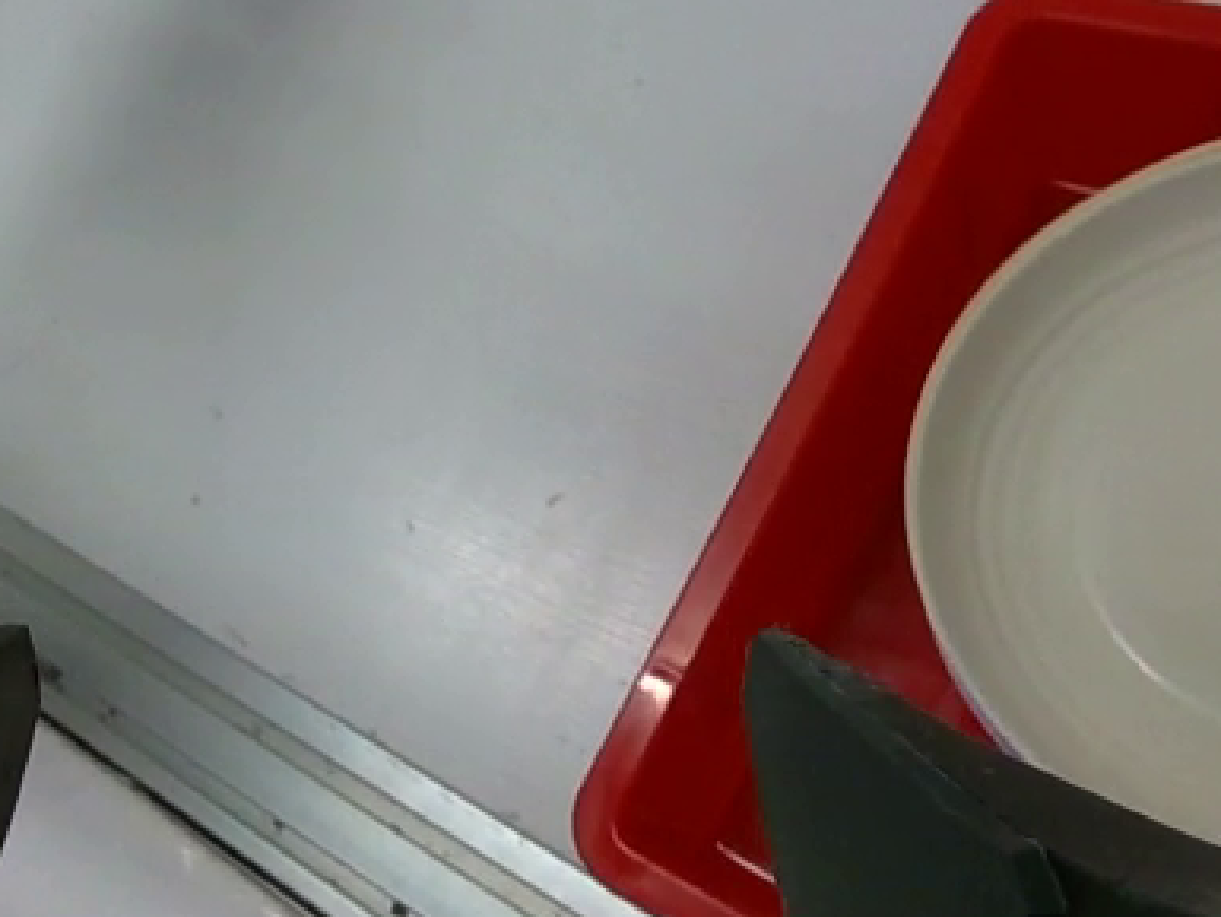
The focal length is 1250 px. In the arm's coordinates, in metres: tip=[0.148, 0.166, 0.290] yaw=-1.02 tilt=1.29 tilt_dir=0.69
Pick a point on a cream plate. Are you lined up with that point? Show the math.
Cream plate: pixel (1197, 544)
Spot straight below the gripper: (807, 870)
Error right in the picture ≈ 0.116 m
Error up in the picture ≈ 0.072 m
Picture right, in the arm's axes = (cos(yaw), sin(yaw)) = (cos(-1.02), sin(-1.02)) = (0.523, -0.852)
Picture up, in the arm's axes = (-sin(yaw), cos(yaw)) = (0.852, 0.523)
Move = error right · picture right + error up · picture up = 0.116 · (0.523, -0.852) + 0.072 · (0.852, 0.523) = (0.122, -0.061) m
Goal = tip + move = (0.148, 0.166) + (0.122, -0.061) = (0.270, 0.105) m
Length of the move = √(0.122² + (-0.061)²) = 0.136 m
Lined up (within 0.02 m)? 0.136 ≥ 0.02, so no
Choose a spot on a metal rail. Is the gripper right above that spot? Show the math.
Metal rail: pixel (185, 702)
Spot straight below the gripper: (807, 870)
Error right in the picture ≈ -0.234 m
Error up in the picture ≈ 0.073 m
Picture right, in the arm's axes = (cos(yaw), sin(yaw)) = (cos(-1.02), sin(-1.02)) = (0.523, -0.852)
Picture up, in the arm's axes = (-sin(yaw), cos(yaw)) = (0.852, 0.523)
Move = error right · picture right + error up · picture up = -0.234 · (0.523, -0.852) + 0.073 · (0.852, 0.523) = (-0.060, 0.238) m
Goal = tip + move = (0.148, 0.166) + (-0.060, 0.238) = (0.088, 0.404) m
Length of the move = √((-0.060)² + 0.238²) = 0.245 m
Lined up (within 0.02 m)? 0.245 ≥ 0.02, so no
